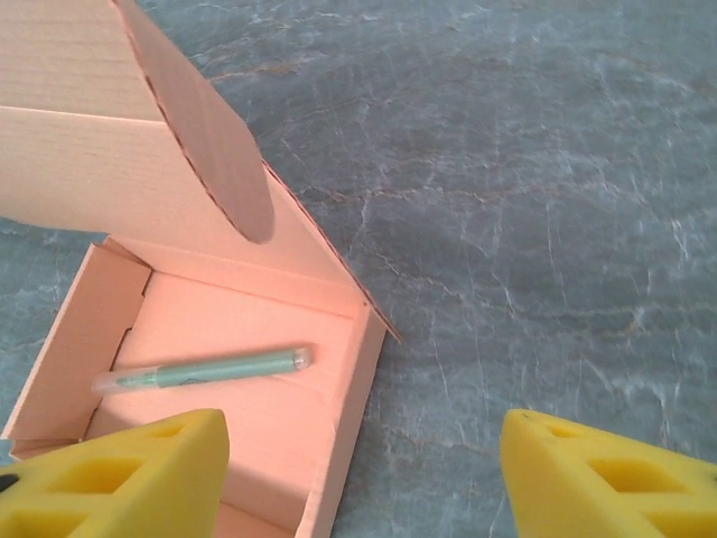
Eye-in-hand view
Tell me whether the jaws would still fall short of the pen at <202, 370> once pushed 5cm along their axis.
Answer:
Yep.
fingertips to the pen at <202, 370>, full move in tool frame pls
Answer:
Left: 8.2cm / down: 7.3cm / forward: 10.8cm.
